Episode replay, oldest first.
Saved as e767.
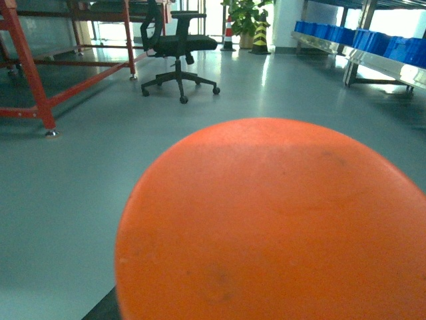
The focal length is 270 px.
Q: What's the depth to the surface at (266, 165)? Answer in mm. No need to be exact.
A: 85 millimeters
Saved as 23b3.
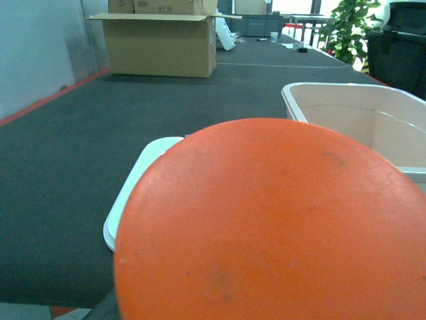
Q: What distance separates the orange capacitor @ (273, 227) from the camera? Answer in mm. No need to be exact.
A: 63 millimeters
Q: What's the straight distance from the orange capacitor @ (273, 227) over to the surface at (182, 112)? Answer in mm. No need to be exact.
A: 793 millimeters
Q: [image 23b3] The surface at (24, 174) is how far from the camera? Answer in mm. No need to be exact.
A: 515 millimeters
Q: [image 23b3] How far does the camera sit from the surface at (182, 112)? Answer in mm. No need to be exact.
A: 826 millimeters
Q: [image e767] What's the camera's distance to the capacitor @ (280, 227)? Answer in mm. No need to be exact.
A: 70 millimeters
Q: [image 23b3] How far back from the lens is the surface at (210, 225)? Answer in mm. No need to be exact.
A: 64 millimeters
